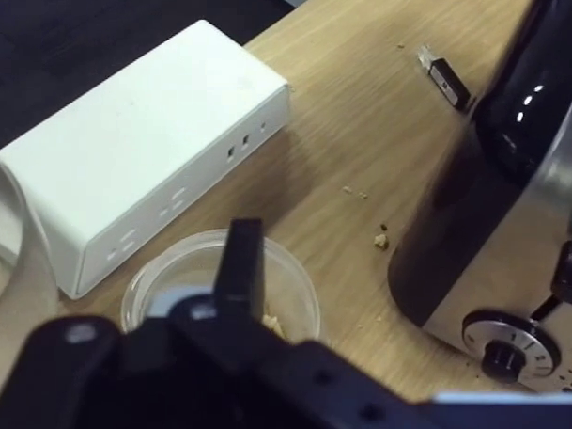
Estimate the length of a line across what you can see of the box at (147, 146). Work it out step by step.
Physical span ≈ 8.8 cm
Edge pixels: (104, 81), (188, 207)
Span in pixels = sqrt((188 - 104)^2 + (207 - 81)^2) = 151 px
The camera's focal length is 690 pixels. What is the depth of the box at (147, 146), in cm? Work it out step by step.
Depth = focal length * physical span / span in pixels = 690 * 8.8 / 151 = 40.2 cm
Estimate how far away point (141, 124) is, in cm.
39.1
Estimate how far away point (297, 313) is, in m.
0.354
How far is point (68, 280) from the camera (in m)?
0.365
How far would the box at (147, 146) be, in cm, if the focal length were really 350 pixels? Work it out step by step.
Depth = focal length * physical span / span in pixels = 350 * 8.8 / 151 = 20.4 cm
